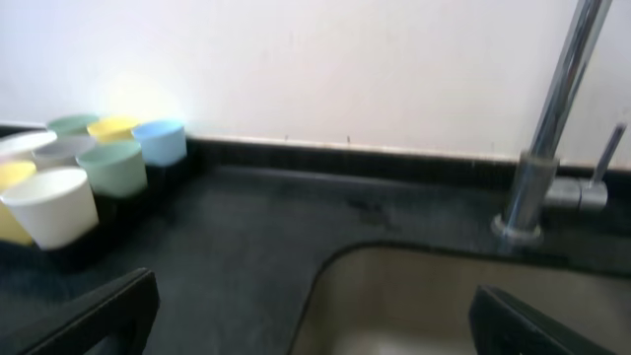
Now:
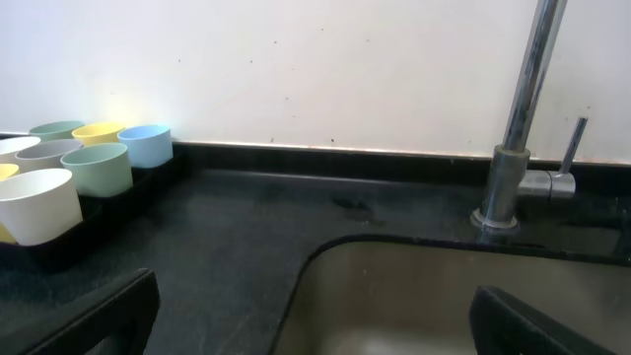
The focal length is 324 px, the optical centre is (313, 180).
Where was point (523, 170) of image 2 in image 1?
[550, 179]
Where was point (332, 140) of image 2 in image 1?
[348, 138]
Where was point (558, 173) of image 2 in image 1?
[589, 182]
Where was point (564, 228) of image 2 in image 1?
[591, 239]
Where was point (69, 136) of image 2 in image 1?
[84, 132]
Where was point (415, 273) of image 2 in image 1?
[431, 281]
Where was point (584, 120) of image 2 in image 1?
[620, 130]
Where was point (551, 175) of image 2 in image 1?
[581, 185]
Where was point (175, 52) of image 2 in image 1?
[188, 47]
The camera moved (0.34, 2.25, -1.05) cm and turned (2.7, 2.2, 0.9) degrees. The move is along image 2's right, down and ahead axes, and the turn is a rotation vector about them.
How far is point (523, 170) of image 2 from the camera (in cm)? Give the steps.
Match in image 1: (550, 179)
Lens distortion: small
With the camera's turn undone = (550, 179) rotated by (-2.7, -2.2, -0.9) degrees = (532, 191)
Parallax in y = 191 - 170 = 21 px
Pixels from centre = 191 - 180 = 11 px
Depth = (focal length * move down - pixels from centre * move ahead) / parallax = (324 * 2.25 - 11 * (-1.05)) / 21 = (729 - (-11.55)) / 21 = 740.55 / 21 = 35.3 cm
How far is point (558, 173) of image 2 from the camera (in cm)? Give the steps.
Match in image 1: (589, 182)
Lens distortion: small
With the camera's turn undone = (589, 182) rotated by (-2.7, -2.2, -0.9) degrees = (569, 193)
Parallax in y = 193 - 173 = 20 px
Pixels from centre = 193 - 180 = 13 px
Depth = (focal length * move down - pixels from centre * move ahead) / parallax = (324 * 2.25 - 13 * (-1.05)) / 20 = (729 - (-13.65)) / 20 = 742.65 / 20 = 37.1 cm
